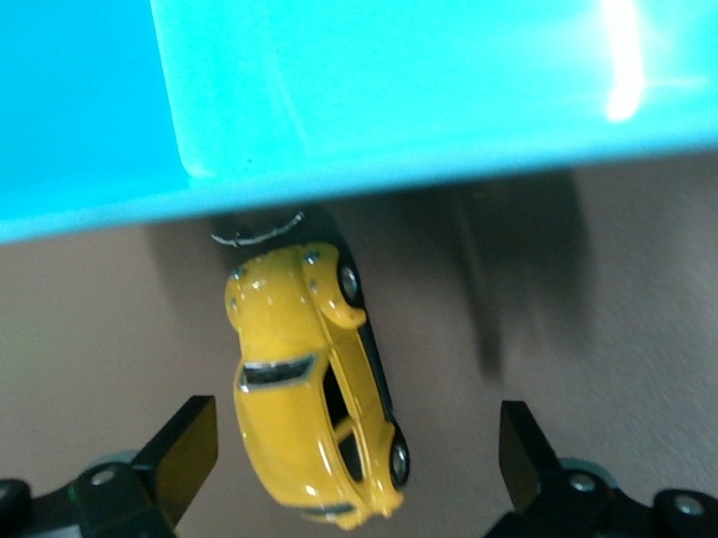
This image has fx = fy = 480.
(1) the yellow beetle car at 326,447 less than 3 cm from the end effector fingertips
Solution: Yes.
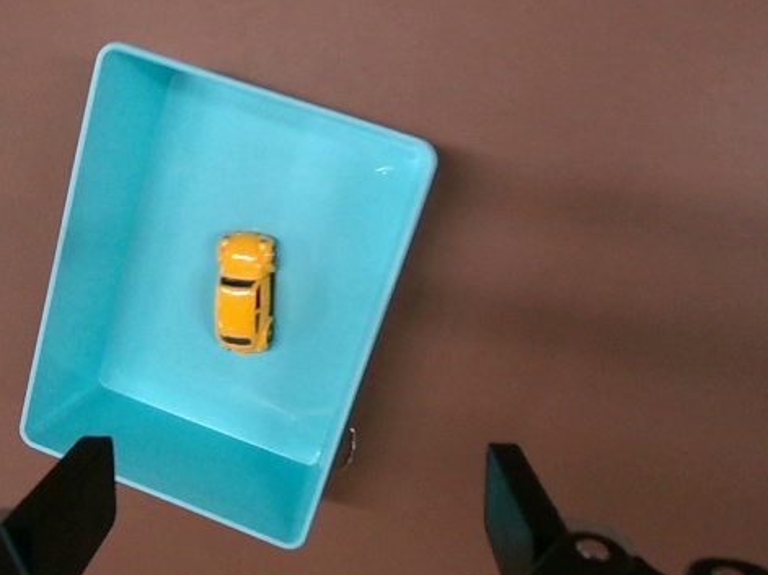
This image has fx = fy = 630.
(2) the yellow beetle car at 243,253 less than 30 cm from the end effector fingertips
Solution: No.
